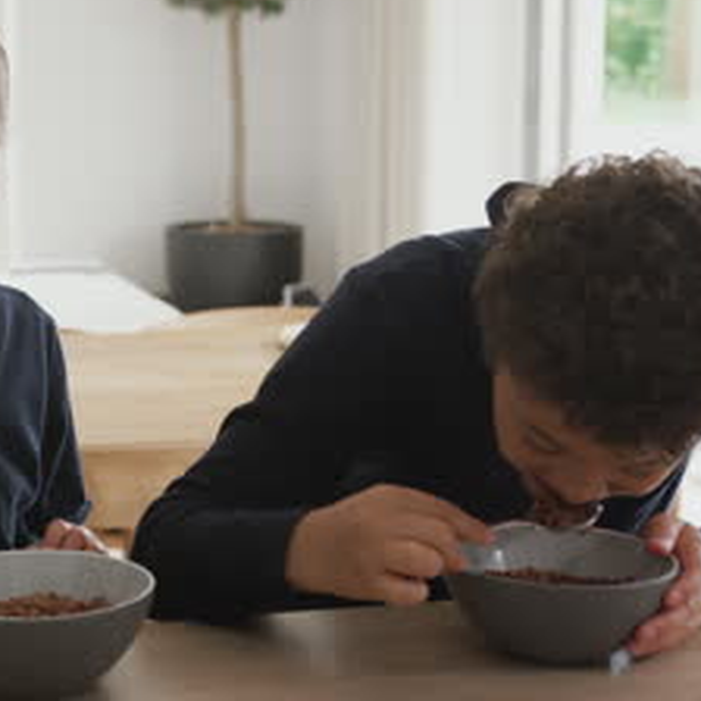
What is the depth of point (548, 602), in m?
1.063
